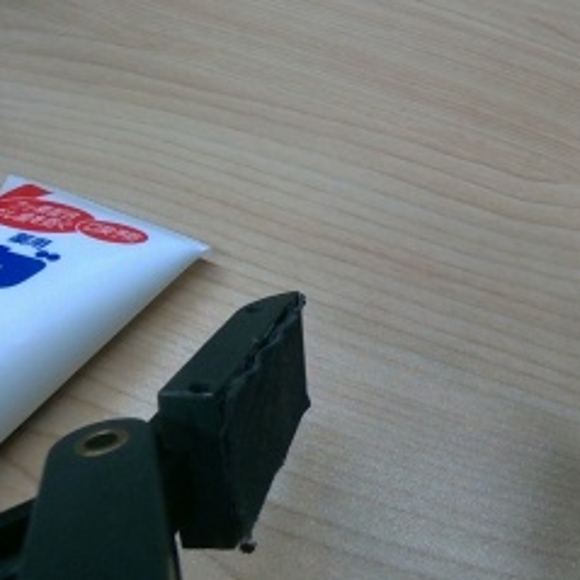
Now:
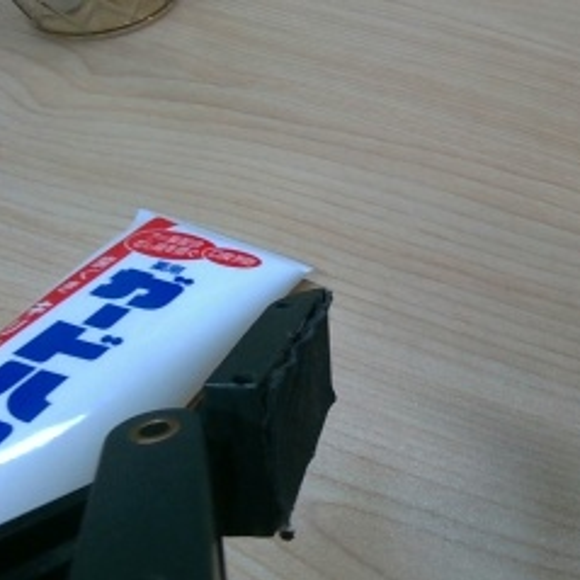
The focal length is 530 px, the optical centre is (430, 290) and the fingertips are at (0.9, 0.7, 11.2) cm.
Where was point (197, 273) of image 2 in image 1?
[66, 247]
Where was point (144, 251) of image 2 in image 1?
[3, 221]
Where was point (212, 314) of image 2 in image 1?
[81, 294]
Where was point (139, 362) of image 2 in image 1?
out of view
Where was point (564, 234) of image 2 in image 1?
[494, 218]
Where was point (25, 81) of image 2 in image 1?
out of view
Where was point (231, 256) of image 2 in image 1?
[112, 230]
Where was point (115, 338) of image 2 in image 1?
out of view
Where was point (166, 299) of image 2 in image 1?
[22, 276]
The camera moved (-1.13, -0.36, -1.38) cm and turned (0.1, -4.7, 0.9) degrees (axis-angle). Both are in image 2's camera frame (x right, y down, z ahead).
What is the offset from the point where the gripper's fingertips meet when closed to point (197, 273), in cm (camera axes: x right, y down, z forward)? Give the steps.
In image 1: (66, 247)
Lens distortion: small
With the camera's turn undone = (66, 247) rotated by (-0.1, 4.7, -0.9) degrees = (126, 255)
Disparity in x = 126 − 197 = -71 px
Pixels from centre = 126 − 430 = -304 px
Depth = (focal length × move right − pixels from centre × move ahead) / disparity = (530 × (-1.13) − (-304) × (-1.38)) / (-71) = (-598.9 − 419.52) / (-71) = -1018.42 / (-71) = 14.3 cm
Right of the camera = (x − centre x) × depth / focal length = (197 − 430) × 14.3 / 530 = -6.3 cm
Down from the camera = (y − centre y) × depth / focal length = (273 − 290) × 14.3 / 530 = -0.5 cm
From the fingertips = (right, down, depth) − fingertips = (-6.3, -0.5, 14.3) − (0.9, 0.7, 11.2) = (-7.2, -1.2, 3.1) cm
If I closed now, would that point be between the fingertips? no
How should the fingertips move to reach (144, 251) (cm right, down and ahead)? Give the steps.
In image 1: (3, 221)
Lens distortion: small
With the camera's turn undone = (3, 221) rotated by (-0.1, 4.7, -0.9) degrees = (70, 232)
Disparity in x = 70 − 144 = -74 px
Pixels from centre = 70 − 430 = -360 px
Depth = (focal length × move right − pixels from centre × move ahead) / disparity = (530 × (-1.13) − (-360) × (-1.38)) / (-74) = (-598.9 − 496.8) / (-74) = -1095.7 / (-74) = 14.8 cm
Right of the camera = (x − centre x) × depth / focal length = (144 − 430) × 14.8 / 530 = -8.0 cm
Down from the camera = (y − centre y) × depth / focal length = (251 − 290) × 14.8 / 530 = -1.1 cm
From the fingertips = (right, down, depth) − fingertips = (-8.0, -1.1, 14.8) − (0.9, 0.7, 11.2) = (-8.9, -1.8, 3.6) cm
If I closed now, would that point be between the fingertips? no
